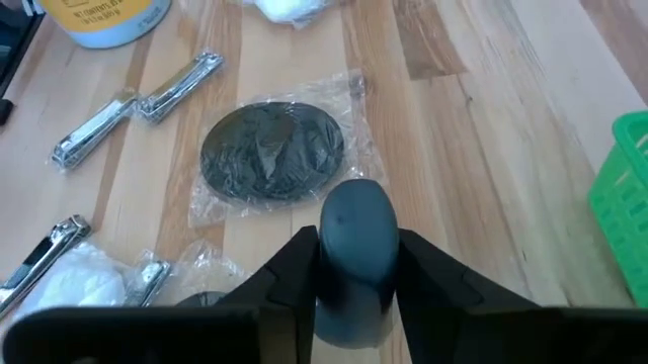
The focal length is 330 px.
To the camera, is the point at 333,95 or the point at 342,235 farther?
the point at 333,95

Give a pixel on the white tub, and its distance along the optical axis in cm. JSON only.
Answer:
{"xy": [101, 20], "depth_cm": 29.5}

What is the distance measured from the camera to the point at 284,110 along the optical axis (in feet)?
0.780

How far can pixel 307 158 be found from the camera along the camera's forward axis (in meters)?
0.215

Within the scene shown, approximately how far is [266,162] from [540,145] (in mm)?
170

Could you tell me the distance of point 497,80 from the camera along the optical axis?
223 mm

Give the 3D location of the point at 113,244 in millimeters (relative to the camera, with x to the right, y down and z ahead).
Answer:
(-139, 40, 215)

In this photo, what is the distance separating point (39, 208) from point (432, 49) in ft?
1.026

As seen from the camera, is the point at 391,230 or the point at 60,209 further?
the point at 60,209

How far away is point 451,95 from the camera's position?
0.734ft

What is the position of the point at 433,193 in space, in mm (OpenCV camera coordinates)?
(64, 6, 194)

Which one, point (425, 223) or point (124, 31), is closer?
point (425, 223)

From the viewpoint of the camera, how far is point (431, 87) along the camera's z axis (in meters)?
0.229

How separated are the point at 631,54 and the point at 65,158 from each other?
1.324 feet

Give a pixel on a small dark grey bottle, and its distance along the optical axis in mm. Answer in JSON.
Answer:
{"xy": [356, 238], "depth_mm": 79}

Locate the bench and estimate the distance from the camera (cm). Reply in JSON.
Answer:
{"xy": [476, 120], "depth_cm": 21.1}

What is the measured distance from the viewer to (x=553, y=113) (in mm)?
205

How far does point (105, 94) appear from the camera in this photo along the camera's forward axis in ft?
0.932

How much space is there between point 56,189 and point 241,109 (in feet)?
0.496

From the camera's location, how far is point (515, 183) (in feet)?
0.620
